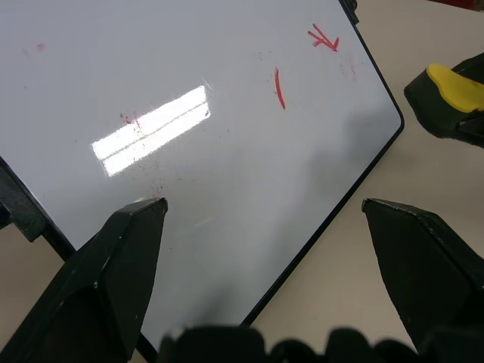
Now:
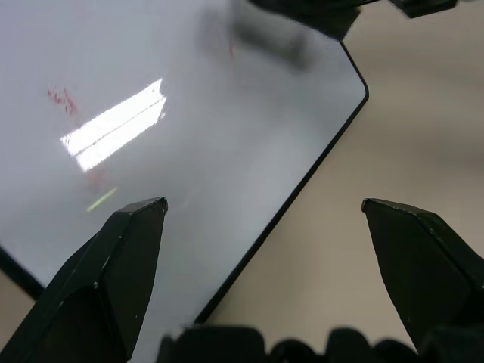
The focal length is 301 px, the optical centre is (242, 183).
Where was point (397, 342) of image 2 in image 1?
on the gripper
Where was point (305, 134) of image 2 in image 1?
[340, 161]
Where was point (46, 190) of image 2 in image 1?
[112, 202]
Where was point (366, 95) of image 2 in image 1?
[401, 125]
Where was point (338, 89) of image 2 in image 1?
[374, 119]
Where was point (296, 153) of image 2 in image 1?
[331, 180]
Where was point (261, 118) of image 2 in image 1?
[301, 144]
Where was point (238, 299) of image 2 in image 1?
[270, 316]
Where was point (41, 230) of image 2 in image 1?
hidden
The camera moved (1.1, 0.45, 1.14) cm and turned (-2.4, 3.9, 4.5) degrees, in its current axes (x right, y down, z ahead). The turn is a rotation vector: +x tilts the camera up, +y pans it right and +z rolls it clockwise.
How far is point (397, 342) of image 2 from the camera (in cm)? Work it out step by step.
In image 1: it moves with the camera, so can't triangulate
Depth by eye ≈ 5.6 cm
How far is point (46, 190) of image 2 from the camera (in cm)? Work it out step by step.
In image 1: (112, 202)
Lens distortion: small
With the camera's turn undone = (112, 202) rotated by (2.4, -3.9, -4.5) degrees = (89, 201)
Parallax in x = 89 − 46 = 43 px
Pixels from centre = 89 − 242 = -153 px
Depth = (focal length × move right − pixels from centre × move ahead) / parallax = (301 × 1.1 − (-153) × 1.14) / 43 = (331.1 − (-174.42)) / 43 = 505.52 / 43 = 11.8 cm
